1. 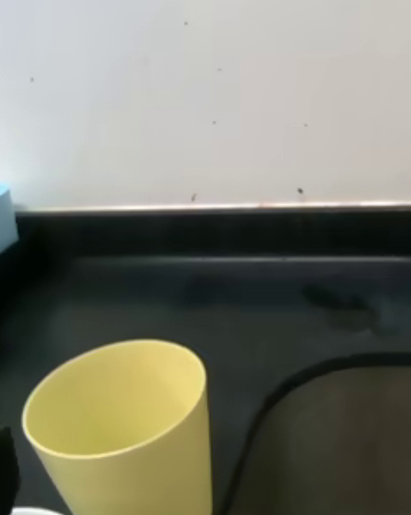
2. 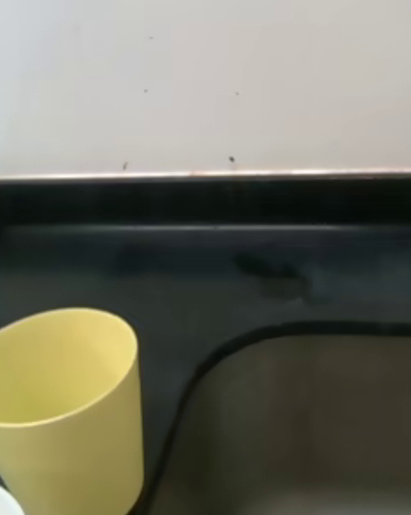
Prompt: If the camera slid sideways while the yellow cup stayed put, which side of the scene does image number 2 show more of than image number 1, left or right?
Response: right

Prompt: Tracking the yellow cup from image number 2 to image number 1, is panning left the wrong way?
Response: yes

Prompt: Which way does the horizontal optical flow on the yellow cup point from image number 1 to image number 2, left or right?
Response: left

